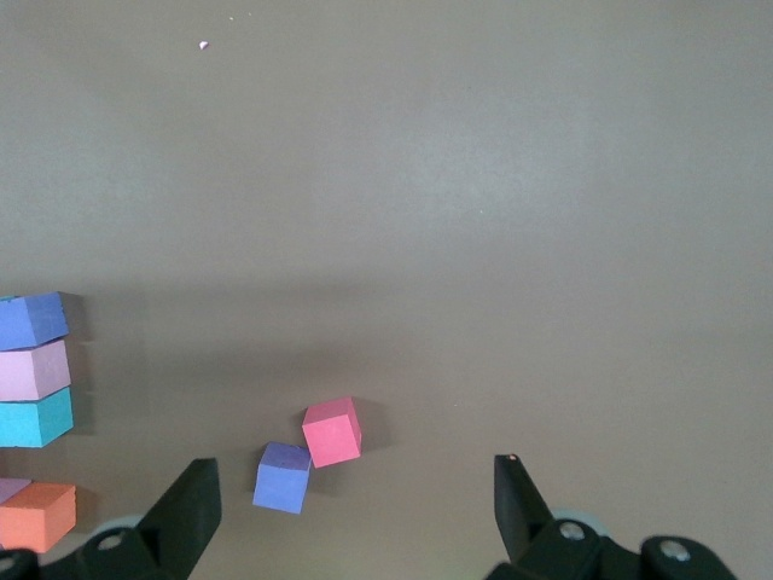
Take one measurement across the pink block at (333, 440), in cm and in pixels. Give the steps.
Physical span ≈ 7.8 cm
Edges: (324, 402), (339, 462)
Span in pixels = √((339 − 324)² + (462 − 402)²) = 62 px
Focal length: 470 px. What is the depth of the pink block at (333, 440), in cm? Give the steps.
Distance from the camera = focal length × physical span / span in pixels = 470 × 7.8 / 62 = 59.1 cm
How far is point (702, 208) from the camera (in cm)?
58.6
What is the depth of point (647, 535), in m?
0.658
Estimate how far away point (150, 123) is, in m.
0.577
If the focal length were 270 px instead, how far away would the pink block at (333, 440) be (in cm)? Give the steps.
Distance from the camera = focal length × physical span / span in pixels = 270 × 7.8 / 62 = 34.0 cm
